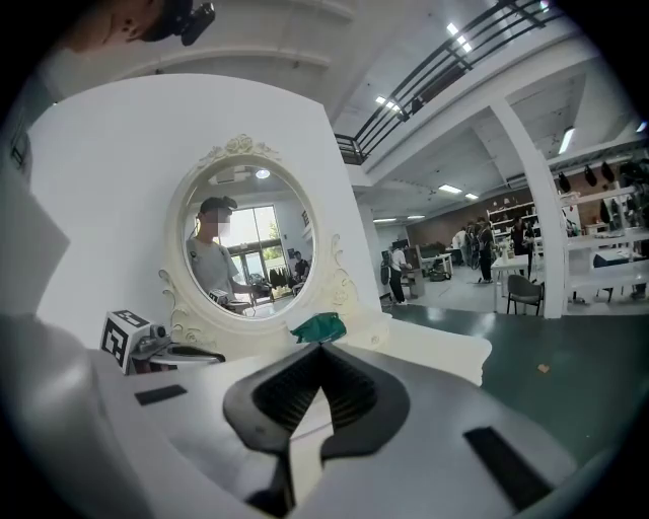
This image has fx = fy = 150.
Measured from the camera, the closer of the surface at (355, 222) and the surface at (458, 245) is the surface at (355, 222).
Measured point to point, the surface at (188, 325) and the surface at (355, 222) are 70.9 centimeters apart.
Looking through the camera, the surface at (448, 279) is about 372.9 centimeters away.
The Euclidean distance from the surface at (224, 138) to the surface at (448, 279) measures 524.4 centimeters.
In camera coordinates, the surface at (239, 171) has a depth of 46.8 centimeters.
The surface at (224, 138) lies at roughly 40.2 centimeters from the camera.
